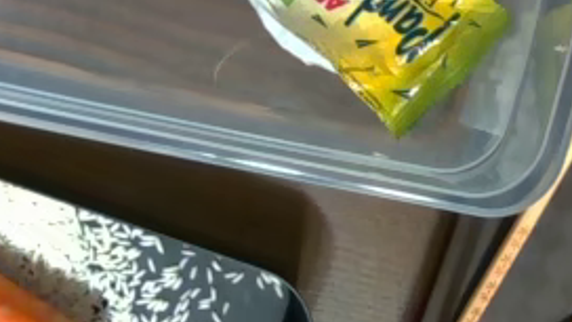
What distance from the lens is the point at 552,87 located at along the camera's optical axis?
7.17 inches

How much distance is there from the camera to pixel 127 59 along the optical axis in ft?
0.908

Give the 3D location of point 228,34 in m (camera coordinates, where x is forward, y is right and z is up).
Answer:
(0.274, -0.022, 0.049)

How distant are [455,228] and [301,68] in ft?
0.299

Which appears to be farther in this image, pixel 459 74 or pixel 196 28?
pixel 196 28

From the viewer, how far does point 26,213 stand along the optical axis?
28.2cm

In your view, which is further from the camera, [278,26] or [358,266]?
[358,266]

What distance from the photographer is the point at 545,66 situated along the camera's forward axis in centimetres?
19.0

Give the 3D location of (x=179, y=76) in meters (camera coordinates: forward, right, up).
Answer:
(0.277, -0.041, 0.033)

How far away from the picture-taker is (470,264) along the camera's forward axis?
0.279 m

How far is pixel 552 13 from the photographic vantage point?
194mm

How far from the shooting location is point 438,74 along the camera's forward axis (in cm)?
23.7

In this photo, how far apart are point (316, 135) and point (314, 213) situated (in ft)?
0.107

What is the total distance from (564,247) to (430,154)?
7.4 centimetres

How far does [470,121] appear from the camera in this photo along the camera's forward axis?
241 millimetres

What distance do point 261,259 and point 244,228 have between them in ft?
0.050

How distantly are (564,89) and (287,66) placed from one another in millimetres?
123

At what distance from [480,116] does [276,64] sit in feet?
0.280

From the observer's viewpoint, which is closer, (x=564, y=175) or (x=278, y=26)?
(x=278, y=26)

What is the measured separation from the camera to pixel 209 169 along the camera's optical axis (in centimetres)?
28.3

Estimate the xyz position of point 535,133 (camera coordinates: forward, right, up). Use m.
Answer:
(0.185, 0.069, 0.008)
